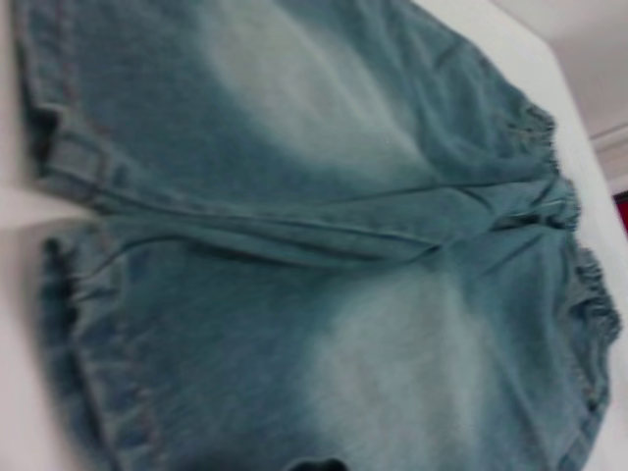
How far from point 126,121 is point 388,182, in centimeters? 16.3 centimeters
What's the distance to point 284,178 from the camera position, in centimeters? 26.5 centimeters
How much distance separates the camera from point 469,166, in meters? 0.408 meters
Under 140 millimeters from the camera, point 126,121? no
